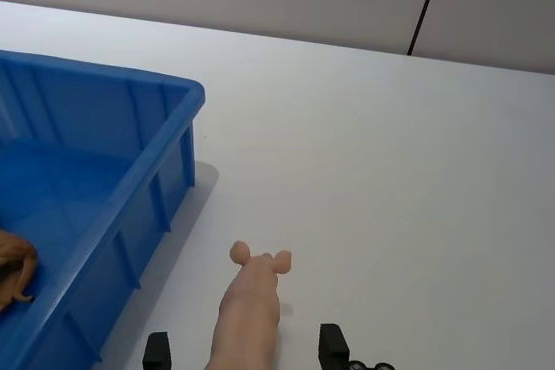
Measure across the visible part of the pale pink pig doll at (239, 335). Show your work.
True size ≈ 2.8 cm
Edges: (214, 331), (278, 342)
Size in the image = √((278 - 214)² + (342 - 331)²) = 65 px
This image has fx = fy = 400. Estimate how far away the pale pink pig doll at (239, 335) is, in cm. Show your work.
Distance = focal length · true size / size in the image = 400 · 2.8 / 65 = 17.2 cm
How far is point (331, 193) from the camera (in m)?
0.291
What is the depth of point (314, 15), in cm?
44.3
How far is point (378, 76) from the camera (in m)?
0.400
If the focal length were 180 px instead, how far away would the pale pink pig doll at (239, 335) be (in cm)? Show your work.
Distance = focal length · true size / size in the image = 180 · 2.8 / 65 = 7.8 cm
